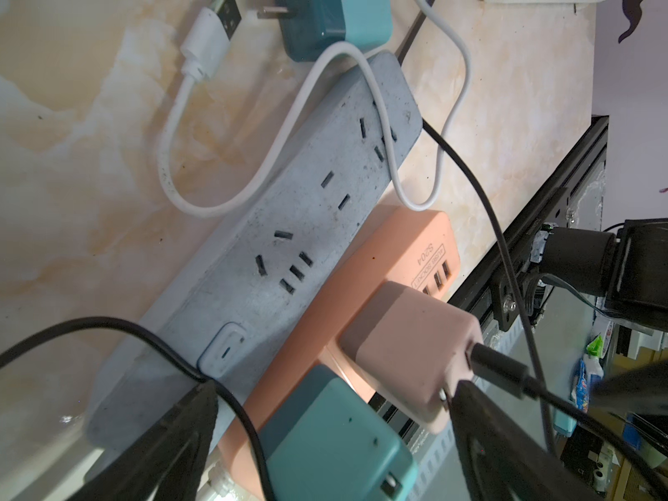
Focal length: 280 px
### Move the jaws to point at the loose teal adapter: how far each way? Report lengths in millimetres.
2 millimetres right, then 109 millimetres up

### In the picture from the camera on the wrist, what's the up/down difference between the orange power strip at [398, 246] and the gripper's direction line? Report lengths in millimetres.
17 millimetres up

### if the hand moves 30 millimetres straight ahead, does it still fall short of the loose teal adapter
yes

### From the wrist cam's point of view, where is the grey power strip at [294, 226] relative to the gripper's aim, horizontally and vertically? Report lengths in millimetres.
13 millimetres left, then 45 millimetres up

### What's the offset between my fingertips and the laptop charger, per axis of my own frame? Report lengths in millimetres.
30 millimetres right, then 6 millimetres up, then 15 millimetres forward

### Tell me the sideways distance I'd have to cover to line up with the orange power strip at [398, 246]. Report lengths in millimetres.
38 millimetres right

